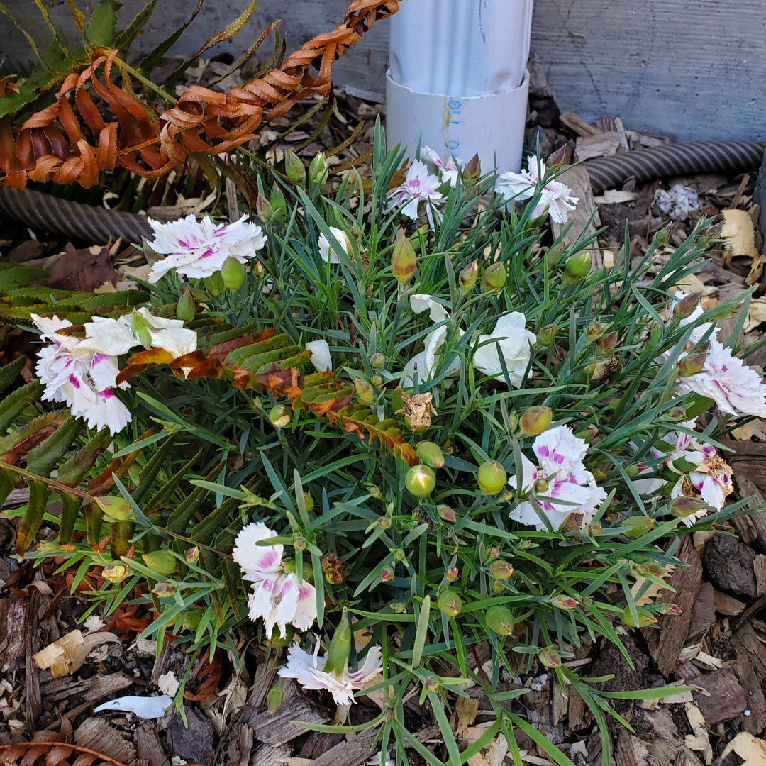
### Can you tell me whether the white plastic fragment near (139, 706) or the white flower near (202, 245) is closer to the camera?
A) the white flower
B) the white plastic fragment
A

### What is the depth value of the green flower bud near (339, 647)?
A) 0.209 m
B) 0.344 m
B

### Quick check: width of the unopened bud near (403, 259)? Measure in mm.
9 mm.

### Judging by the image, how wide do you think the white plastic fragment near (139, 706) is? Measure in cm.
0.8 cm.

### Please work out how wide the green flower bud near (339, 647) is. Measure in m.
0.007 m.

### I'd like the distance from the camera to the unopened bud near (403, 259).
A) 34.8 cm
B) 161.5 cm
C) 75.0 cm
A

